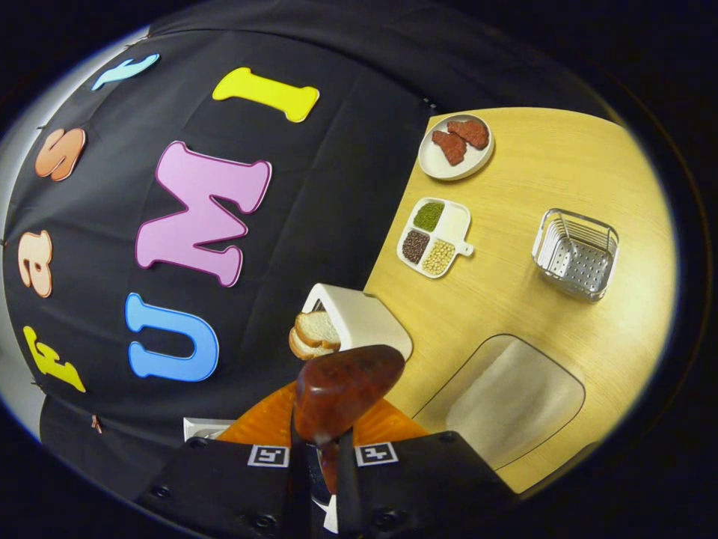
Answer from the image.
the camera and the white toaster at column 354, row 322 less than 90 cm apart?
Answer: yes
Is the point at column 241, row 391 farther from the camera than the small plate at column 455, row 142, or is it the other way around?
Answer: point at column 241, row 391
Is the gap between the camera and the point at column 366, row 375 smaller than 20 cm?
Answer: yes
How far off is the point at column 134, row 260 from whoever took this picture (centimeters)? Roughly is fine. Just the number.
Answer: 41
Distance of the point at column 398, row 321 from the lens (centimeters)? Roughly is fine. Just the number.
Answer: 50
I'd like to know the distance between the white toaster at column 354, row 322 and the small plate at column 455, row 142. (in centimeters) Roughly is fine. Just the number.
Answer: 47
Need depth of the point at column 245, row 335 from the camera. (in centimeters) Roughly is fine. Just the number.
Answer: 60
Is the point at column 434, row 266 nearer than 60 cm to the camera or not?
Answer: yes
